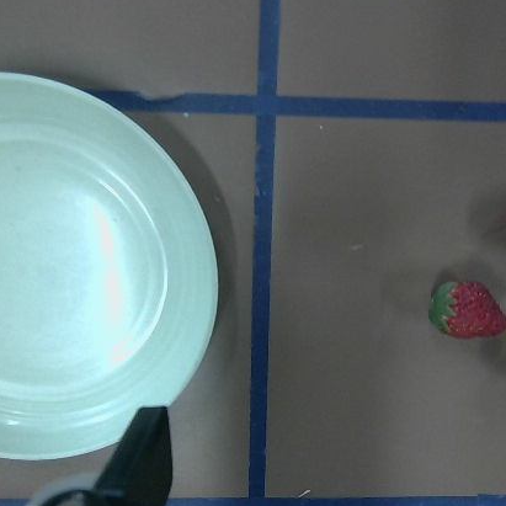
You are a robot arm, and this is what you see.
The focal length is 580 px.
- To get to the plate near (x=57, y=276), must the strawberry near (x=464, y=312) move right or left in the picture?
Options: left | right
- left
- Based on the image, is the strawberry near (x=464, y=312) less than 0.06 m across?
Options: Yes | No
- Yes
